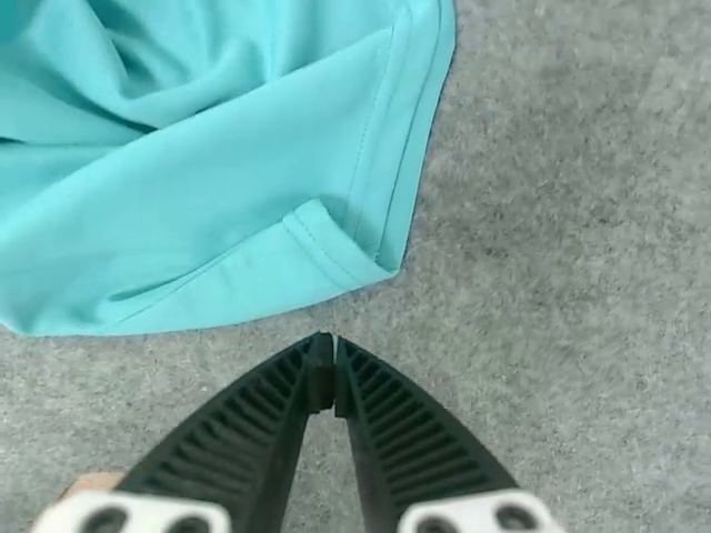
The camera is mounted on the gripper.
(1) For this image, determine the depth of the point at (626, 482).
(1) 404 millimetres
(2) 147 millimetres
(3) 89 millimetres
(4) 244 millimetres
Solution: (4) 244 millimetres
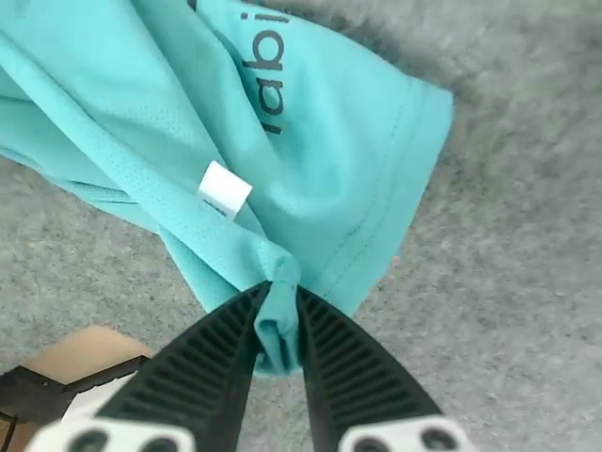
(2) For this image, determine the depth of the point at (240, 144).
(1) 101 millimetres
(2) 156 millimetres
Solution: (2) 156 millimetres
